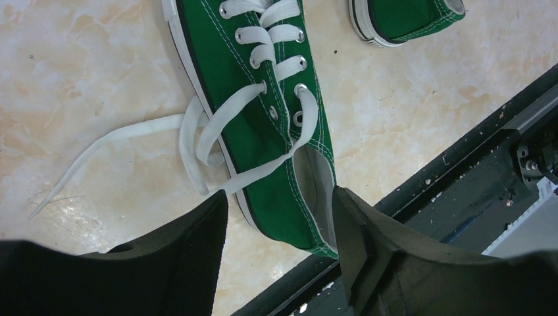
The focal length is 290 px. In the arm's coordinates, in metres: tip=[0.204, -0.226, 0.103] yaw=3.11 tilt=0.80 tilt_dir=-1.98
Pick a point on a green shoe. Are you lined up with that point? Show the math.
Green shoe: pixel (241, 37)
Spot straight below the gripper: (259, 178)
Gap right in the picture ≈ -0.013 m
Gap up in the picture ≈ 0.088 m
Picture right, in the arm's axes = (cos(yaw), sin(yaw)) = (cos(3.11), sin(3.11)) = (-1.000, 0.032)
Picture up, in the arm's axes = (-sin(yaw), cos(yaw)) = (-0.032, -1.000)
Move = gap right * picture right + gap up * picture up = -0.013 * (-1.000, 0.032) + 0.088 * (-0.032, -1.000) = (0.010, -0.088) m
New position = tip + move = (0.204, -0.226) + (0.010, -0.088) = (0.214, -0.314) m
Length of the move = sqrt(0.010^2 + (-0.088)^2) = 0.089 m
Lined up (within 0.02 m)? 0.089 >= 0.02, so no
